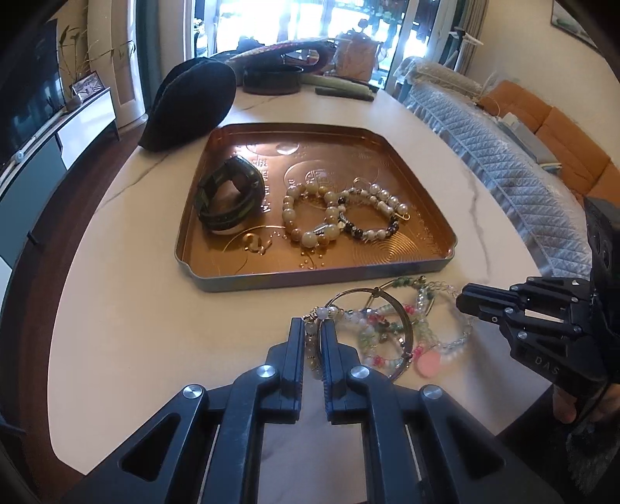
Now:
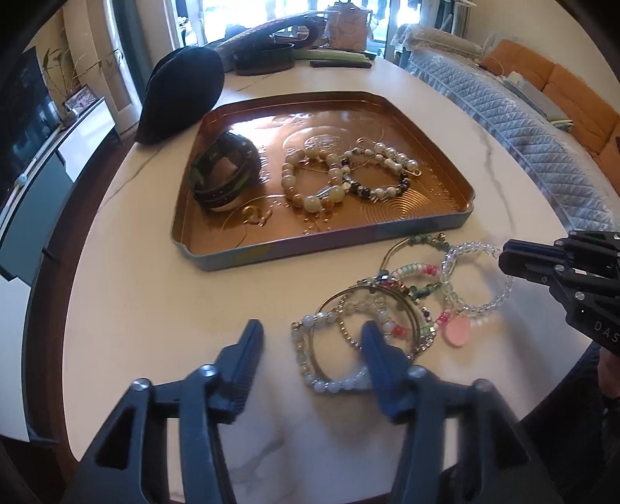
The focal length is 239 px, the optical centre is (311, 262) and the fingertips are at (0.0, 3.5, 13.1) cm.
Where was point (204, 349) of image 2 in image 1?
[200, 367]
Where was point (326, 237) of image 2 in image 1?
[320, 273]
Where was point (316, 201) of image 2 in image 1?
[313, 237]
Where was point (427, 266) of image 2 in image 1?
[406, 306]
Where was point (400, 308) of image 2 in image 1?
[380, 340]
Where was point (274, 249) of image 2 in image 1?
[273, 279]
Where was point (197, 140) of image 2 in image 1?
[203, 157]
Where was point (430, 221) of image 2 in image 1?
[414, 265]
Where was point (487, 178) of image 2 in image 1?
[470, 223]
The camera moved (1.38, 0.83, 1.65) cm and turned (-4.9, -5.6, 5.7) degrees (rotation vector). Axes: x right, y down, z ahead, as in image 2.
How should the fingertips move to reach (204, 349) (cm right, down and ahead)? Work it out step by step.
Match in image 1: (200, 367)
Lens distortion: large, but it has little effect on this depth
With the camera's turn undone = (200, 367) rotated by (4.9, 5.6, -5.7) degrees = (239, 349)
Parallax in x = 239 − 204 = 35 px
Pixels from centre = 239 − 311 = -72 px
Depth = (focal length × move right − pixels from centre × move ahead) ÷ parallax = (239 × 1.38 − (-72) × 1.65) ÷ 35 = (329.82 − (-118.8)) ÷ 35 = 448.62 ÷ 35 = 12.8 cm
Right of the camera ≈ -6.5 cm
Down from the camera ≈ 5.3 cm
Offset = (right, down, depth) − fingertips = (-6.5, 5.3, 12.8) − (0.0, 3.5, 13.1) = (-6.5, 1.8, -0.3) cm
Between the fingers? no
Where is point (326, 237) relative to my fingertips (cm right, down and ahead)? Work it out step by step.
Match in image 1: (320, 273)
Lens distortion: small
With the camera's turn undone = (320, 273) rotated by (4.9, 5.6, -5.7) degrees = (344, 250)
Parallax in x = 344 − 326 = 18 px
Pixels from centre = 344 − 311 = 33 px
Depth = (focal length × move right − pixels from centre × move ahead) ÷ parallax = (239 × 1.38 − 33 × 1.65) ÷ 18 = (329.82 − 54.45) ÷ 18 = 275.37 ÷ 18 = 15.3 cm
Right of the camera = (x − centre x) × depth ÷ focal length = (326 − 311) × 15.3 ÷ 239 = 1.0 cm
Down from the camera = (y − centre y) × depth ÷ focal length = (237 − 262) × 15.3 ÷ 239 = -1.6 cm
Offset = (right, down, depth) − fingertips = (1.0, -1.6, 15.3) − (0.0, 3.5, 13.1) = (1.0, -5.1, 2.2) cm
Between the fingers? no
